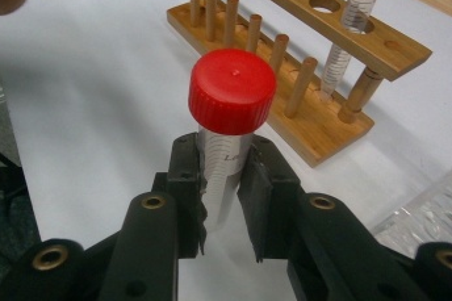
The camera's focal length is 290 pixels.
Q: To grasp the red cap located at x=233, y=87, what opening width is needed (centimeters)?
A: 1.9cm
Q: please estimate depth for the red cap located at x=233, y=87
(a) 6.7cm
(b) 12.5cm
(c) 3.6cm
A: a
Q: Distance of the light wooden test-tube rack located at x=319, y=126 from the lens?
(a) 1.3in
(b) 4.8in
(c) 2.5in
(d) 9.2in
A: d
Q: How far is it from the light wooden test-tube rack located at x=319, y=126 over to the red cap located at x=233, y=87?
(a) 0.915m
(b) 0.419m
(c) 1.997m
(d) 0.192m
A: d
